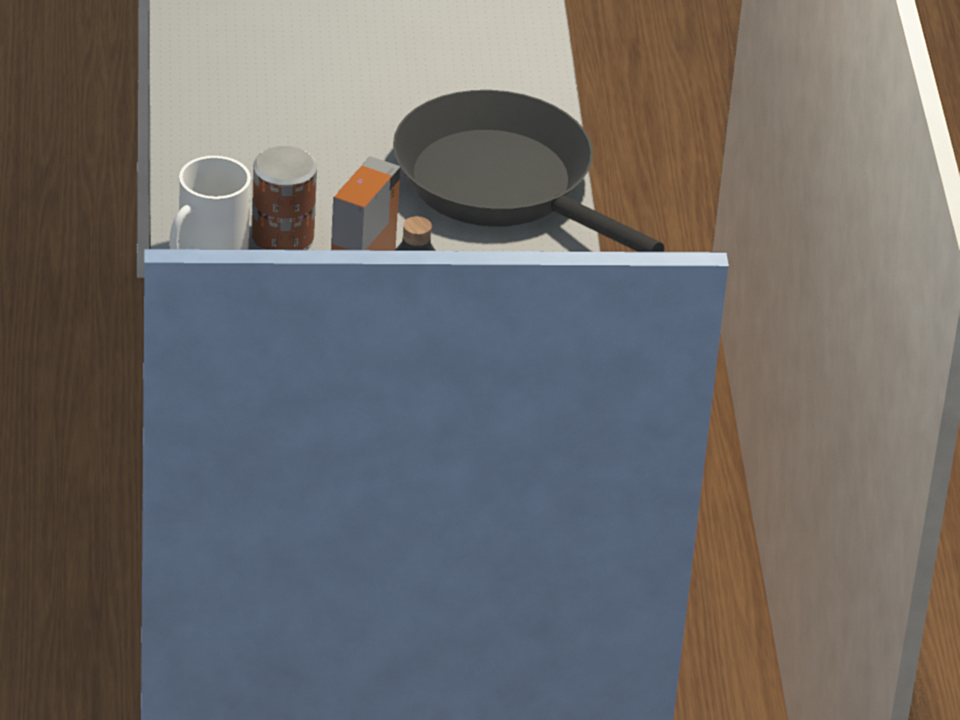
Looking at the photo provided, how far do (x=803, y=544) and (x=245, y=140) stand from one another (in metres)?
0.917

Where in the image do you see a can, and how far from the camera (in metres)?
(284, 199), 4.738 metres

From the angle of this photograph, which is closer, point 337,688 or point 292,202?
point 337,688

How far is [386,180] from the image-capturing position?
182.42 inches

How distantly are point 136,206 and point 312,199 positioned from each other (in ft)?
4.744

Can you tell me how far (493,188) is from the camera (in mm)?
4912

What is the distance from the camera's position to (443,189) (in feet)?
16.092

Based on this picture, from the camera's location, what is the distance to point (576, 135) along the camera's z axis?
194.92 inches

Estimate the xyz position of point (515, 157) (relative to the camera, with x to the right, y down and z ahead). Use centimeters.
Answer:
(4.3, -24.5, 496.3)

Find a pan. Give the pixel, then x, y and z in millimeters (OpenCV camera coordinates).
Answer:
[502, 162], at (27, -239, 4954)

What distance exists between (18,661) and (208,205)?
0.951 meters

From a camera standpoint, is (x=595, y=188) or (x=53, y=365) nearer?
(x=53, y=365)

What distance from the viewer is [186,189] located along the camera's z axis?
4.702 m

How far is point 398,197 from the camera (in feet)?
15.369

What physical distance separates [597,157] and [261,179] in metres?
1.664

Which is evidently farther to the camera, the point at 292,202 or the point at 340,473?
the point at 292,202

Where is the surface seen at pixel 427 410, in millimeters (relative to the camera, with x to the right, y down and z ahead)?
(-51, 49, 3970)

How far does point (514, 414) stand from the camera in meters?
3.980

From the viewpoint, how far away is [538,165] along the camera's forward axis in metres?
4.953
